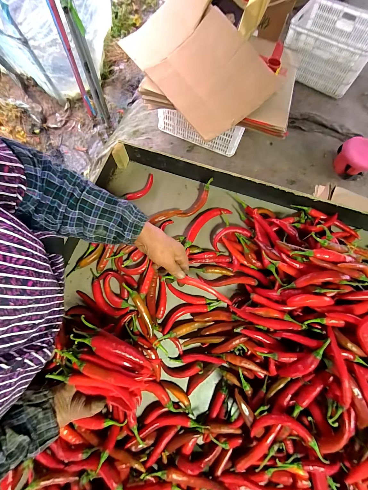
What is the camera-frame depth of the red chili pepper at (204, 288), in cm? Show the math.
Edge pixels: (168, 286), (230, 304)
Actual size across the view ≈ 12.2 cm
Apparent size = √((230 - 168)² + (304 - 286)²) = 65 px
Focal length ≈ 210 px
Distance = focal length × actual size / apparent size = 210 × 12.2 / 65 = 39.4 cm
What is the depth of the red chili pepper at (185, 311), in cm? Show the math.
Edge pixels: (161, 332), (219, 301)
Actual size across the view ≈ 13.9 cm
Apparent size = √((219 - 161)² + (332 - 301)²) = 66 px
Distance = focal length × actual size / apparent size = 210 × 13.9 / 66 = 44.2 cm
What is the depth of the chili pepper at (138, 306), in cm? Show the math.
Edge pixels: (123, 283), (151, 338)
Actual size across the view ≈ 12.3 cm
Apparent size = √((151 - 123)² + (338 - 283)²) = 62 px
Distance = focal length × actual size / apparent size = 210 × 12.3 / 62 = 41.7 cm
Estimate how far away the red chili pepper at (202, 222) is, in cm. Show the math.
Edge pixels: (184, 244), (229, 210)
Actual size across the view ≈ 13.4 cm
Apparent size = √((229 - 184)² + (244 - 210)²) = 56 px
Distance = focal length × actual size / apparent size = 210 × 13.4 / 56 = 50.2 cm
